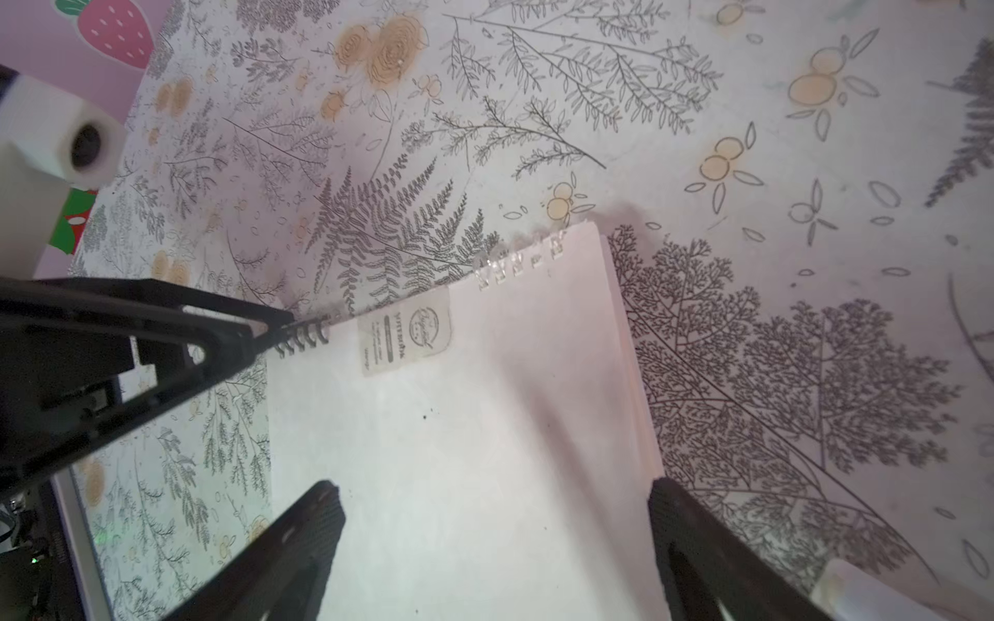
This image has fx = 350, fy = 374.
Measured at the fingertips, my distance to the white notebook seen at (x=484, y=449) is 5.6 cm.
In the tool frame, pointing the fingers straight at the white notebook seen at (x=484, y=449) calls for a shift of 0.4 cm to the left and 3.2 cm down.
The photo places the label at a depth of 18.4 cm.
